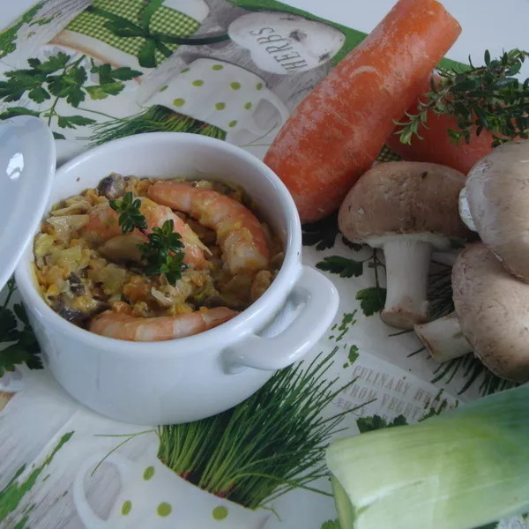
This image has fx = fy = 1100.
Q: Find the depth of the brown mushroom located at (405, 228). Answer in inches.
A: 16
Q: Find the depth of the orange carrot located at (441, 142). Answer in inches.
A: 17
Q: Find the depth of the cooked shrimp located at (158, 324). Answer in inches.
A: 14
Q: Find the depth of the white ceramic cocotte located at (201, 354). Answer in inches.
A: 14
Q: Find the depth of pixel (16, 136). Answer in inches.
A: 14
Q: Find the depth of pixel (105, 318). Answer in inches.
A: 14
